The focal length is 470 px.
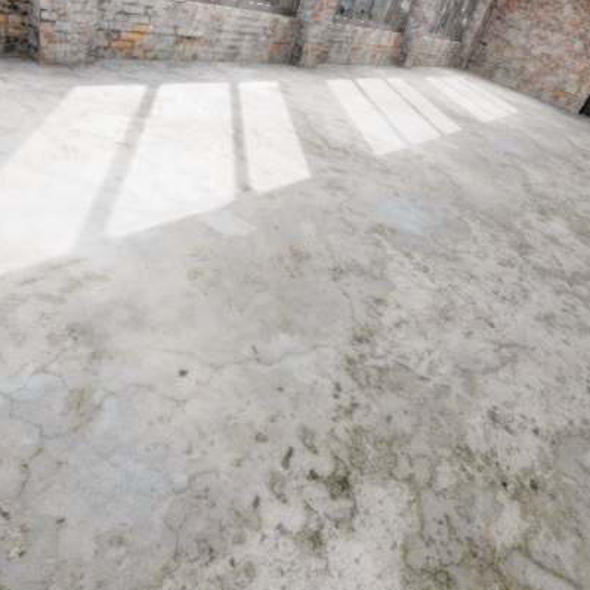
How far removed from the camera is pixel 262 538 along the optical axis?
1.61 metres

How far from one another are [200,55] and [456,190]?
3844 mm

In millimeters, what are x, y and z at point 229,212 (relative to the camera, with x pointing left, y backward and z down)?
(452, -3210, -583)

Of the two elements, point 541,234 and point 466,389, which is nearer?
point 466,389

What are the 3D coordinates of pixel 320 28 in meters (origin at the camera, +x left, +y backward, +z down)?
(-0.41, -7.57, -4.47)

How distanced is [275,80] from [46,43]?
3.16 meters

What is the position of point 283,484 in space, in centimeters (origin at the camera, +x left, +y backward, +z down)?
(5, -178, 68)

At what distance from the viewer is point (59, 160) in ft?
10.1

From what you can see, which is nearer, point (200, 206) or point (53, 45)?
point (200, 206)

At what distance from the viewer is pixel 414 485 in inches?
77.0

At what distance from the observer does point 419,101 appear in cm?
834

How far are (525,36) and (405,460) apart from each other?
15.7 metres

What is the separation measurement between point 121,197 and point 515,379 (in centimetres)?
258

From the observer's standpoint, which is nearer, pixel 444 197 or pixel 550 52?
pixel 444 197

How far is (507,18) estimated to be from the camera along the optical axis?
44.9 feet

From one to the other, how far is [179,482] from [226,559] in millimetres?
288

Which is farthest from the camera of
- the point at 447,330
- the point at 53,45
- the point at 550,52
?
the point at 550,52

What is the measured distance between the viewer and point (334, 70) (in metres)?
8.43

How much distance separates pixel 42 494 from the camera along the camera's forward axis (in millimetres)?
1501

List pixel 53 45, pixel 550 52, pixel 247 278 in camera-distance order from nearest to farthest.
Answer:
pixel 247 278 < pixel 53 45 < pixel 550 52

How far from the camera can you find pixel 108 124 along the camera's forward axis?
147 inches

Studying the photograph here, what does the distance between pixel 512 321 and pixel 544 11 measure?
14210 mm

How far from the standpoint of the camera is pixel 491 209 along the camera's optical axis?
4.83 metres
